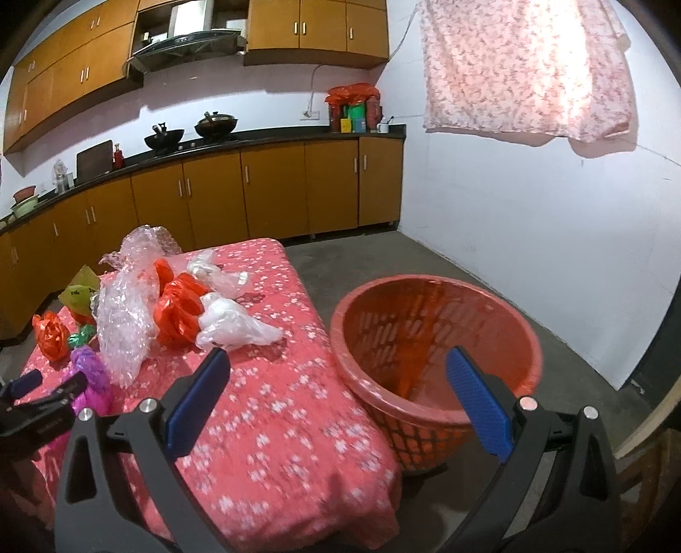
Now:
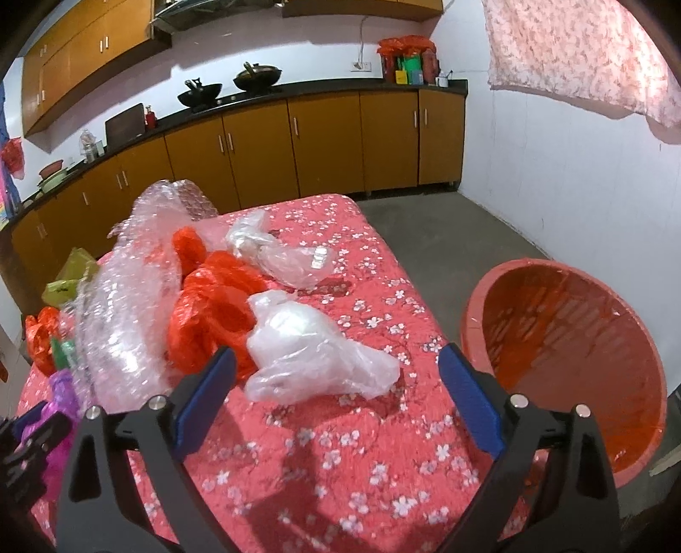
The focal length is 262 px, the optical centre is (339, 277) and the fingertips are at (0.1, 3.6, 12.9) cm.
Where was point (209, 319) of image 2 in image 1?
[178, 307]
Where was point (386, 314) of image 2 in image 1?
[283, 311]
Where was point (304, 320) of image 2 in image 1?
[227, 304]
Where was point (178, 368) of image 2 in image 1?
[158, 337]
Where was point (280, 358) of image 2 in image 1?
[214, 323]
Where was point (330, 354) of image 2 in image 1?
[239, 321]
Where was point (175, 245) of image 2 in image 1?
[155, 269]
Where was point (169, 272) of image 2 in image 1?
[152, 285]
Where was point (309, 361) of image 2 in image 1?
[228, 324]
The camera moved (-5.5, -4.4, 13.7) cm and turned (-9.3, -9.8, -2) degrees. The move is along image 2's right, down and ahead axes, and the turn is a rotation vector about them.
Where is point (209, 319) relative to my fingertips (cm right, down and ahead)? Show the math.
Match in image 1: (178, 307)
Lens distortion: noticeable, but triangulation still works here
With the camera's turn undone = (178, 307) rotated by (9.3, 9.8, 2) degrees = (235, 259)
Disparity in y = 259 - 319 = -60 px
Pixels from centre = 259 - 277 = -18 px
Depth = (focal length × move down - pixels from centre × move ahead) / disparity = (262 × (-4.4) - (-18) × 13.7) / (-60) = (-1152.8 - (-246.6)) / (-60) = -906.2 / (-60) = 15.1 cm
Right of the camera ≈ -8.3 cm
Down from the camera ≈ 2.7 cm
From the fingertips = (right, down, depth) - fingertips = (-8.3, 2.7, 15.1) - (0.1, 3.6, 12.9) = (-8.4, -0.9, 2.2) cm
Between the fingers? no
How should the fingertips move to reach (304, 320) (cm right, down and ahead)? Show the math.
Match in image 1: (227, 304)
Lens distortion: small
With the camera's turn undone = (227, 304) rotated by (9.3, 9.8, 2) degrees = (277, 258)
Disparity in y = 258 - 320 = -62 px
Pixels from centre = 258 - 277 = -19 px
Depth = (focal length × move down - pixels from centre × move ahead) / disparity = (262 × (-4.4) - (-19) × 13.7) / (-62) = (-1152.8 - (-260.3)) / (-62) = -892.5 / (-62) = 14.4 cm
Right of the camera = (x - centre x) × depth / focal length = (304 - 339) × 14.4 / 262 = -1.9 cm
Down from the camera = (y - centre y) × depth / focal length = (320 - 277) × 14.4 / 262 = 2.4 cm
From the fingertips = (right, down, depth) - fingertips = (-1.9, 2.4, 14.4) - (0.1, 3.6, 12.9) = (-2.0, -1.2, 1.5) cm
Between the fingers? no
